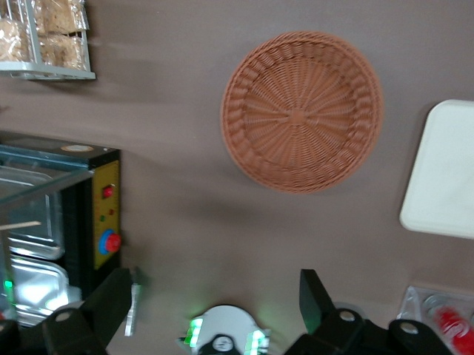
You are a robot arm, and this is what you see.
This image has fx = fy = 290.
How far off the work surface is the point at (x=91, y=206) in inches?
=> 4.6
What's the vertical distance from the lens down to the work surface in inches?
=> 24.0
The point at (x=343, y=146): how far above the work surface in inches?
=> 0.8
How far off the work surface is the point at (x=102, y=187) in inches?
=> 3.1
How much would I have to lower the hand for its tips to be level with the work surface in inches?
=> 18.5
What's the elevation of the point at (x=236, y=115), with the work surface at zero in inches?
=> 1.2
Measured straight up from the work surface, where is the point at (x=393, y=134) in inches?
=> 0.0
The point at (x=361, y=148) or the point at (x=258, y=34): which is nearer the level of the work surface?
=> point at (x=258, y=34)
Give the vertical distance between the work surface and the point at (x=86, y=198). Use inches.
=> 4.9
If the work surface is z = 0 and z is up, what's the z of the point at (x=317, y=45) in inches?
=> 1.9
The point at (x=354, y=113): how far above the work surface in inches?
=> 0.7
